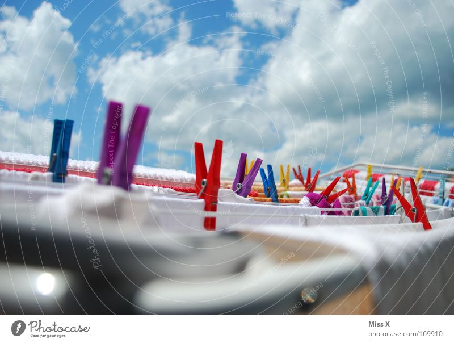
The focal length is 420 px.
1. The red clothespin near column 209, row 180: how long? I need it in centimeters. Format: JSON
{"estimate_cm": 7.8}
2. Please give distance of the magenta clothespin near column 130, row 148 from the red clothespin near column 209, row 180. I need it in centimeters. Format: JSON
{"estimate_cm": 8.3}
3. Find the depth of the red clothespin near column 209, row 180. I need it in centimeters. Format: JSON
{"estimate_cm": 37.0}
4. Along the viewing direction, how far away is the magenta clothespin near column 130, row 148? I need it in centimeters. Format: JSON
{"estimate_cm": 31.5}
